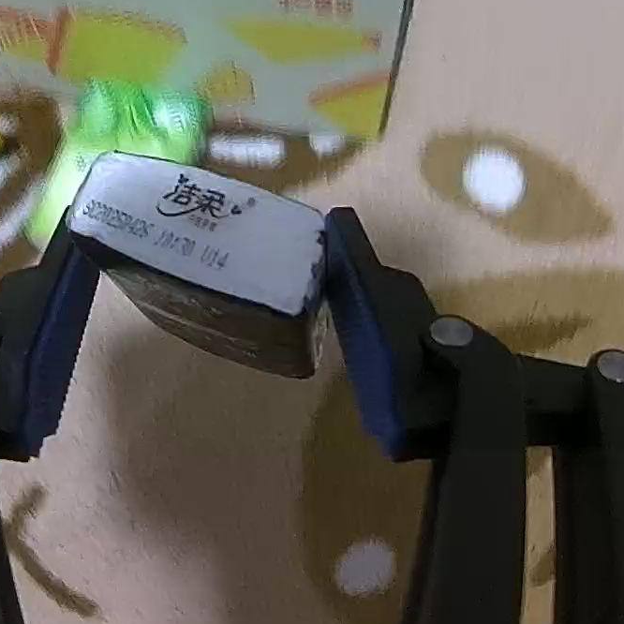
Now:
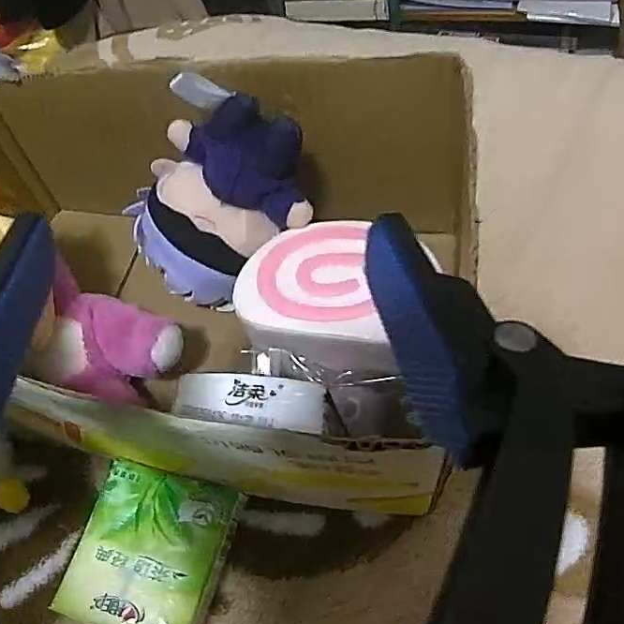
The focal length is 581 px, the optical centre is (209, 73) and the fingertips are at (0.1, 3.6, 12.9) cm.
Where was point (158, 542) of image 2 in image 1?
[135, 141]
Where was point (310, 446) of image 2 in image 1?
out of view
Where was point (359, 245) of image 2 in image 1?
out of view
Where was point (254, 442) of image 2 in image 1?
out of view
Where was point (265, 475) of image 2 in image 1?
[243, 41]
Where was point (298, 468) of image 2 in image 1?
[280, 10]
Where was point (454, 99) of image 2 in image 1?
out of view
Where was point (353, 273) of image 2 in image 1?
out of view
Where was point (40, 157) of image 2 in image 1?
out of view
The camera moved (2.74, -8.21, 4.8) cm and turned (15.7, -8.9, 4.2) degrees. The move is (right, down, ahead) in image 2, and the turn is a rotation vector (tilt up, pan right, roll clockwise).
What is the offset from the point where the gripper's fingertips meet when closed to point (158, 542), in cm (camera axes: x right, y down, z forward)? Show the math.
Same point in image 1: (135, 141)
Lens distortion: too large to triangulate
Estimated depth ≈ 15.8 cm
Right of the camera ≈ -1.8 cm
Down from the camera ≈ 16.9 cm
From the fingertips = (right, down, depth) - fingertips = (-1.8, 16.9, 15.8) - (0.1, 3.6, 12.9) = (-1.9, 13.3, 2.9) cm
Would the fingertips close on that exact spot? no
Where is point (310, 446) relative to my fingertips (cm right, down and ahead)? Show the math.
Same point in image 1: out of view, so can't triangulate
Estimated depth ≈ 11.2 cm
Right of the camera ≈ 2.3 cm
Down from the camera ≈ 8.6 cm
From the fingertips = (right, down, depth) - fingertips = (2.3, 8.6, 11.2) - (0.1, 3.6, 12.9) = (2.2, 5.0, -1.7) cm
Would the fingertips close on that exact spot? no
